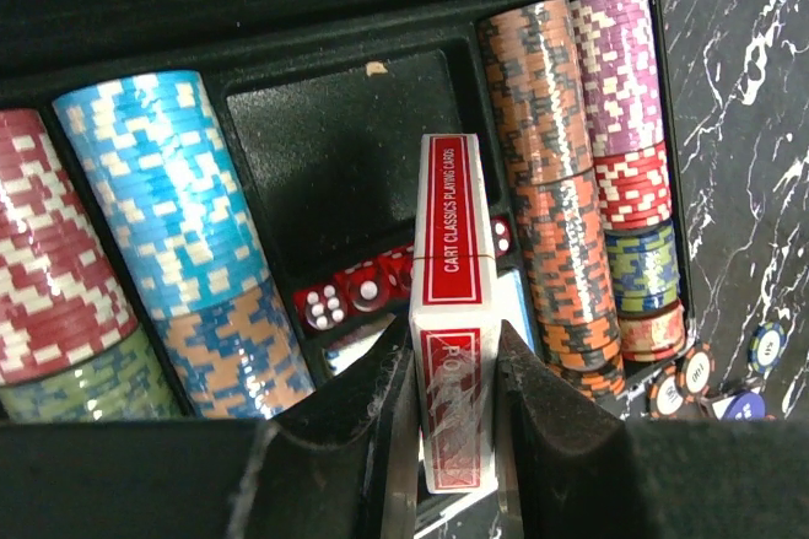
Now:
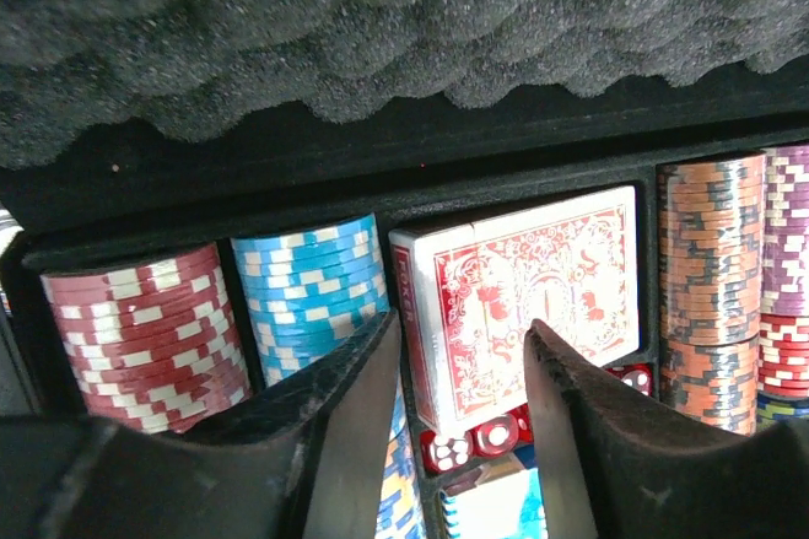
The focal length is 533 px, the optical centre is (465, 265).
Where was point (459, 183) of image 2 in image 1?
[274, 34]
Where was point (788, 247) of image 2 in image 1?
[606, 89]
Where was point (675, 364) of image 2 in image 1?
[526, 208]
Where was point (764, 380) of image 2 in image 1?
[610, 218]
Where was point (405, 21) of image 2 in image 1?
out of view
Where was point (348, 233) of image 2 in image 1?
[168, 82]
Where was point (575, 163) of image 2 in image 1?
[385, 13]
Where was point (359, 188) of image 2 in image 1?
[174, 43]
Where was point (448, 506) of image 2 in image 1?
[331, 361]
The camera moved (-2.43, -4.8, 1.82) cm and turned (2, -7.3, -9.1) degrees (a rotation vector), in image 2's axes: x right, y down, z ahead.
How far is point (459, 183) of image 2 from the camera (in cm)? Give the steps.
Match in image 1: (274, 34)
Lens distortion: small
With the camera's turn undone = (274, 34) rotated by (-2, 7.3, 9.1) degrees = (385, 42)
Shift in y = 42 − 183 = -141 px
Pixels from centre = 42 − 265 = -223 px
Depth = (focal length × move down − pixels from centre × move ahead) / shift = (533 × (-4.8) − (-223) × 1.82) / (-141) = (-2558.4 − (-405.86)) / (-141) = -2152.54 / (-141) = 15.3 cm
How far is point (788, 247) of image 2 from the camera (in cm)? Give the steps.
Match in image 1: (606, 89)
Lens distortion: small
With the camera's turn undone = (606, 89) rotated by (-2, 7.3, 9.1) degrees = (706, 132)
Shift in y = 132 − 247 = -115 px
Pixels from centre = 132 − 265 = -133 px
Depth = (focal length × move down − pixels from centre × move ahead) / shift = (533 × (-4.8) − (-133) × 1.82) / (-115) = (-2558.4 − (-242.06)) / (-115) = -2316.34 / (-115) = 20.1 cm
